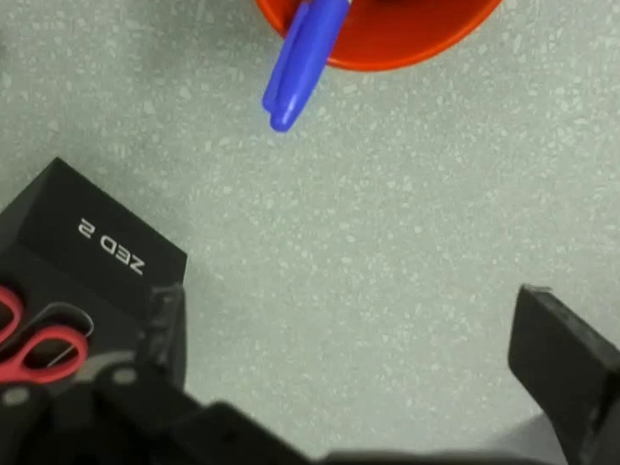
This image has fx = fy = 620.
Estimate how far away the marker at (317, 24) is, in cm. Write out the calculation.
True span ≈ 1.5 cm
Opposite edges: (295, 16), (339, 33)
Apparent span = √((339 − 295)² + (33 − 16)²) = 47 px
Distance from the camera = focal length × true span ÷ apparent span = 620 × 1.5 ÷ 47 = 19.8 cm
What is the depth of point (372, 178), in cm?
34.7
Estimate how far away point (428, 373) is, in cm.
44.7
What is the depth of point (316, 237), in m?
0.376
